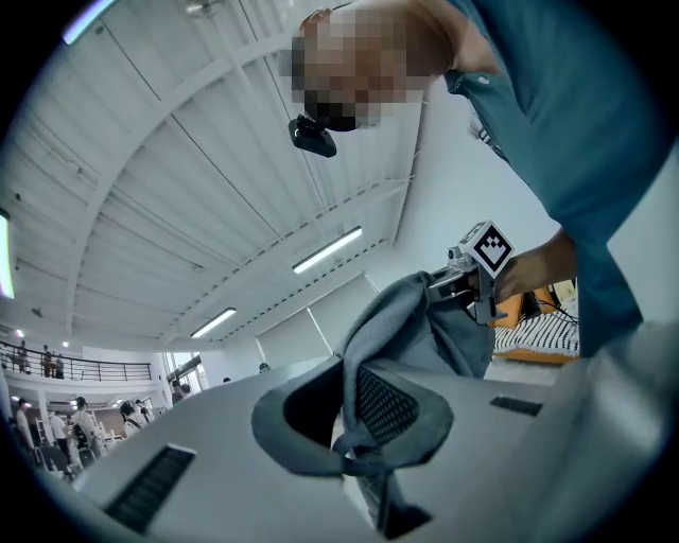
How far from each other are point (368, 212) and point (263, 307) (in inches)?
115.92

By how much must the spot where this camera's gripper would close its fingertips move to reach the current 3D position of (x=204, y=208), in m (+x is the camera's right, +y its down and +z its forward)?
(-1.210, -0.626, 0.991)

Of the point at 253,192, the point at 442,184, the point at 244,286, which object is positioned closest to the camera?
the point at 253,192

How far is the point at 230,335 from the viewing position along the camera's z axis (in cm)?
367.7

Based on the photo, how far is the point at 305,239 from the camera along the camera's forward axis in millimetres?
1989

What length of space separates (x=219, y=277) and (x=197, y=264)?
39.6cm

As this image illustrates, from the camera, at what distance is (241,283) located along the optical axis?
6.594 feet

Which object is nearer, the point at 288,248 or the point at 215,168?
the point at 215,168

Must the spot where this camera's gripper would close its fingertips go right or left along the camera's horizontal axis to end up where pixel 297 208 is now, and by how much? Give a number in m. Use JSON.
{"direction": "left", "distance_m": 0.502}

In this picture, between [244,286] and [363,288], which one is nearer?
[244,286]

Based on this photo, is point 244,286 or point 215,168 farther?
point 244,286

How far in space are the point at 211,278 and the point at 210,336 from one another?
242.1 centimetres

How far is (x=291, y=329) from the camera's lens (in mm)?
3675

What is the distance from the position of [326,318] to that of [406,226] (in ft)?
8.687

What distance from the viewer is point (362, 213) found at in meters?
2.428

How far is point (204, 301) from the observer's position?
6.470 ft

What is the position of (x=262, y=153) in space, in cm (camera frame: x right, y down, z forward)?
(-63.1, -96.9, 103.8)

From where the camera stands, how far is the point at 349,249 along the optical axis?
326.0 cm

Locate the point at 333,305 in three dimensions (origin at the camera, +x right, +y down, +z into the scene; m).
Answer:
(-0.170, 0.763, 3.680)

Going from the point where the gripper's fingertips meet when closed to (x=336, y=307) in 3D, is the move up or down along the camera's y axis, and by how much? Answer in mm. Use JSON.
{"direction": "down", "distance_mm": 732}

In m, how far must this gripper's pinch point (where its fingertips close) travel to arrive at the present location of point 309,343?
3.868

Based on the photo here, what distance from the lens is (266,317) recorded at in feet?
12.056

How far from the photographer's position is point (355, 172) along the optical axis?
1687 millimetres

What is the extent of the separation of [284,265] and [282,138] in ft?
6.069

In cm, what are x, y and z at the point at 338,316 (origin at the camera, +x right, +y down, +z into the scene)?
(-4.6, 99.9, 361.3)

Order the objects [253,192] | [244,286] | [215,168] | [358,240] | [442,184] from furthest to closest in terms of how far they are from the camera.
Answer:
[358,240] → [244,286] → [442,184] → [253,192] → [215,168]

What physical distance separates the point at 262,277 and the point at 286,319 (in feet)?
5.467
